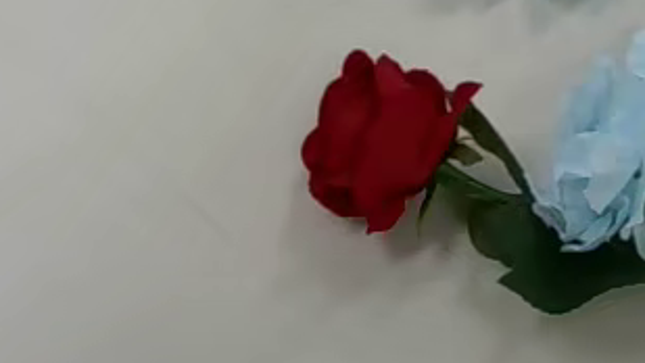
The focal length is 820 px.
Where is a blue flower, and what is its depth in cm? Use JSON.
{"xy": [625, 151], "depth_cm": 34.1}
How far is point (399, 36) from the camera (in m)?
0.501
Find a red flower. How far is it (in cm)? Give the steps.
Pixel: (372, 138)
Endpoints: (340, 214), (411, 72)
Span in the image = √((411 - 340)² + (214 - 72)²) = 159 px
Actual span ≈ 7.7 cm
Depth = focal length · actual span / span in the image = 820 · 7.7 / 159 = 39.7 cm
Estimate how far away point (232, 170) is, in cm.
41.9
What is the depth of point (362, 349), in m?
0.365
